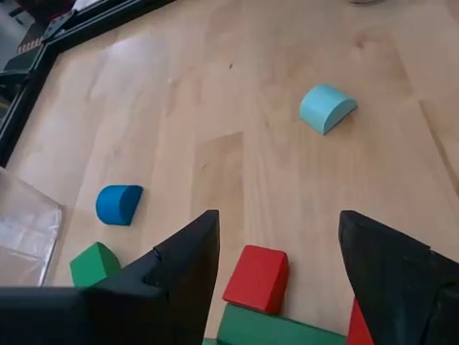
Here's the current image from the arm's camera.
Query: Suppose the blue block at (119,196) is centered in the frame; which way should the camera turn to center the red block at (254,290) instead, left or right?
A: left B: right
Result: B
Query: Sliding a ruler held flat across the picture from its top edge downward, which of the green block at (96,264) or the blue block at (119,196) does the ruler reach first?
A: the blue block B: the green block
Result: A
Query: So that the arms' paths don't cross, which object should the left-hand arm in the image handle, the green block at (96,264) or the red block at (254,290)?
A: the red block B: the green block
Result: B
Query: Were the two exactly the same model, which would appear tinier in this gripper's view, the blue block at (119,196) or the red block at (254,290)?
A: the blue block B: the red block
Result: A
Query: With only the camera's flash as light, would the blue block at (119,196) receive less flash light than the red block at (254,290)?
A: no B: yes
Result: B
